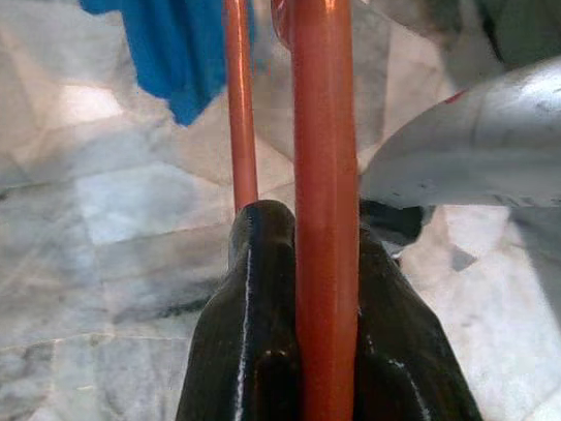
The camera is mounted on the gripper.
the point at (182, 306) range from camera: 77.4 centimeters
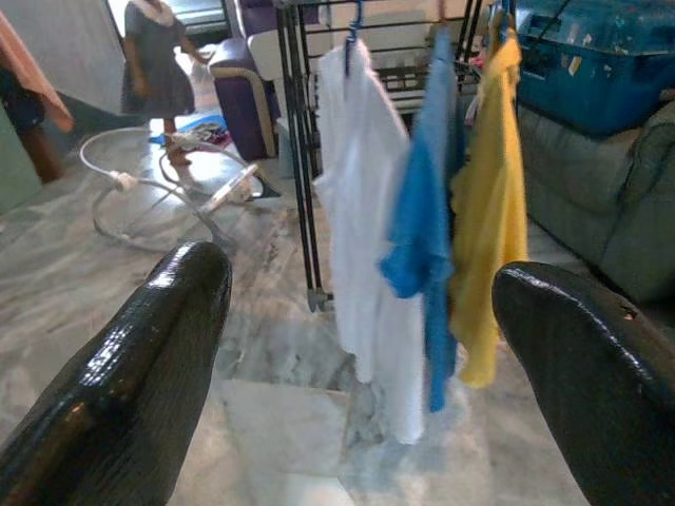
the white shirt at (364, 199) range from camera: 59.1 centimeters
